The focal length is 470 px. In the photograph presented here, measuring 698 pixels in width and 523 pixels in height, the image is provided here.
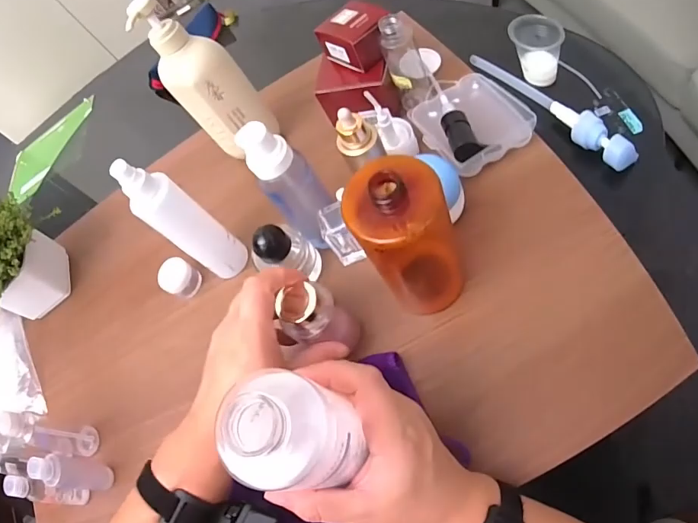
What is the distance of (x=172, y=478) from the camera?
288 millimetres

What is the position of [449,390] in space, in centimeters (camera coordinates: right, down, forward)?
(8.4, 10.4, 36.5)

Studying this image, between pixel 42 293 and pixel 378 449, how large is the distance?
0.547 metres

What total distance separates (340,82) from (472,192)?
0.627 feet

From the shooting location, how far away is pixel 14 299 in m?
0.550

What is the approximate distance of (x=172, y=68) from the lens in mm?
422

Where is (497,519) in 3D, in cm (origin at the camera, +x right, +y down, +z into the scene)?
(10.4, 16.7, 26.5)

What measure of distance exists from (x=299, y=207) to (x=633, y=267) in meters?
0.307

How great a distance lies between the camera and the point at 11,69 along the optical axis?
6.119 feet

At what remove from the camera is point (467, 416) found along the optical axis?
35.2 centimetres

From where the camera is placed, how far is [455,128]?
0.441 meters

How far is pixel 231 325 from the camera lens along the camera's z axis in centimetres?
32.9

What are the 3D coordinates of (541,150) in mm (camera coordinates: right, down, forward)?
(196, -111, 435)

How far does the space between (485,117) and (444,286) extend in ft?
0.587

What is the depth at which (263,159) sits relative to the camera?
0.357 m

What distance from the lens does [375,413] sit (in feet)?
0.829
